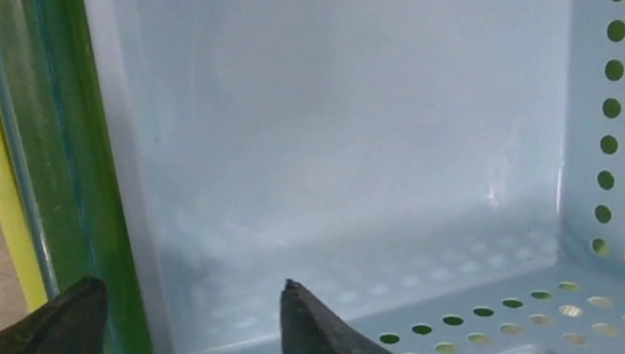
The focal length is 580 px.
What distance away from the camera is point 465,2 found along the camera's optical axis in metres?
0.244

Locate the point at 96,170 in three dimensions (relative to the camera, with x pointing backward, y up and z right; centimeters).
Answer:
(-13.0, 0.2, -5.1)

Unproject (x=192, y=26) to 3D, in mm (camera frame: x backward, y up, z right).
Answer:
(-199, 52, -41)

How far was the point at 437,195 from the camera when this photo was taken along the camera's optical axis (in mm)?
256

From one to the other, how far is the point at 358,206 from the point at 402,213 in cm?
2.1

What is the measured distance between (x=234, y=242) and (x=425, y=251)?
3.41 inches

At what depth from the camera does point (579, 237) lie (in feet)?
0.910

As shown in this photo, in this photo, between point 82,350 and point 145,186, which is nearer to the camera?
point 82,350

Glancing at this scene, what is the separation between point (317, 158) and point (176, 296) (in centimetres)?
7.6

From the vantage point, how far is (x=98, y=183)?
0.131 meters

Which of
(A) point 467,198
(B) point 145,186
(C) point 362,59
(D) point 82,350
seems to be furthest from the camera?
(A) point 467,198

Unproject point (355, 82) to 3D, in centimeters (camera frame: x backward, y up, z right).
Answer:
(-23.1, 3.6, 1.5)

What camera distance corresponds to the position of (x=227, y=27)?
20.5 cm

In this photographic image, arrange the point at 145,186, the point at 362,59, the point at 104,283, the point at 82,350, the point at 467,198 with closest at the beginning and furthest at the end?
the point at 82,350, the point at 104,283, the point at 145,186, the point at 362,59, the point at 467,198

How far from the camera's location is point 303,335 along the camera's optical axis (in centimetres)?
10.7

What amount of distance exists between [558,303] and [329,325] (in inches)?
6.94

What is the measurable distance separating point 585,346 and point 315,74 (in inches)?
5.50

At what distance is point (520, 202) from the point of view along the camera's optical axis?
27.4 centimetres

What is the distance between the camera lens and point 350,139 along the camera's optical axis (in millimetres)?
234

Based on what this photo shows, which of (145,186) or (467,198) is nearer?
(145,186)

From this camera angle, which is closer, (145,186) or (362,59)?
(145,186)

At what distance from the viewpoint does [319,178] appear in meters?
0.231

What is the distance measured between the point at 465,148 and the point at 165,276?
0.135m
